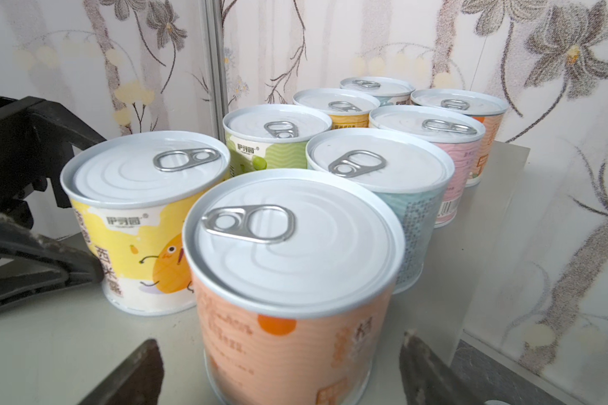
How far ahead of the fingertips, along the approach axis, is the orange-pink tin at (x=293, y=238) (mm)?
20

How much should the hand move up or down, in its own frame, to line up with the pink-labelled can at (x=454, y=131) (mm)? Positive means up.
36

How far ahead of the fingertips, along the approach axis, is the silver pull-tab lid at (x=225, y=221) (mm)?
30

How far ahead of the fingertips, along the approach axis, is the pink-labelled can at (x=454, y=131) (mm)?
124

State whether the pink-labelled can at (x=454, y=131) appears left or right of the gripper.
right

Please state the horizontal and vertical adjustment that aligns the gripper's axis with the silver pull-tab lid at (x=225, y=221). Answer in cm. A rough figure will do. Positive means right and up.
(-2, 3)

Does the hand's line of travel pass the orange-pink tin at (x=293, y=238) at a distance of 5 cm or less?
yep

